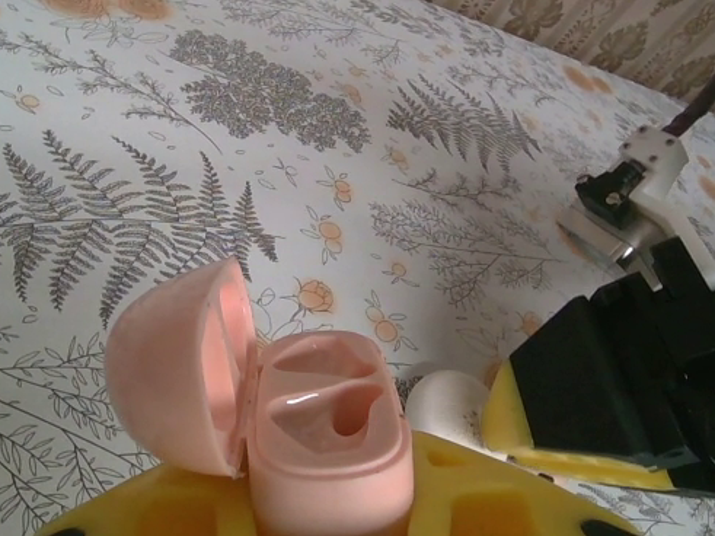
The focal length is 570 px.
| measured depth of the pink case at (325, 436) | 7.6 cm |
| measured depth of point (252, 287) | 25.6 cm |
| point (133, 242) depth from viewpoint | 23.8 cm |
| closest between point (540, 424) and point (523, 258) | point (540, 424) |
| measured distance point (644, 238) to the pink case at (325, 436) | 21.0 cm |
